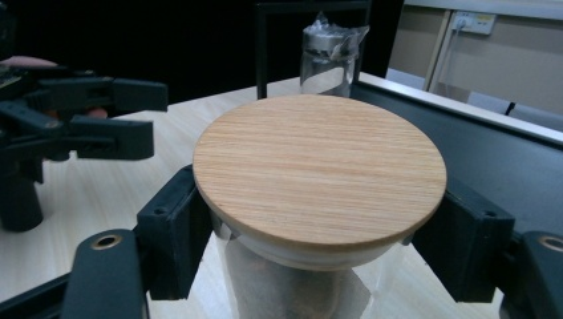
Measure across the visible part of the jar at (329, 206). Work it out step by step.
Real size: about 4.9 cm
Edge pixels: (210, 206), (436, 206)
Size in pixels = 436 - 210 = 226 px
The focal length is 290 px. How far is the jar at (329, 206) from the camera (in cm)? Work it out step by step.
Depth = focal length * real size / size in pixels = 290 * 4.9 / 226 = 6.3 cm
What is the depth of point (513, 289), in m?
0.06
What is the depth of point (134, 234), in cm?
6.4
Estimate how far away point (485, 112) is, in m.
0.44
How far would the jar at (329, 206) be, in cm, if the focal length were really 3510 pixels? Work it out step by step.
Depth = focal length * real size / size in pixels = 3510 * 4.9 / 226 = 76.1 cm
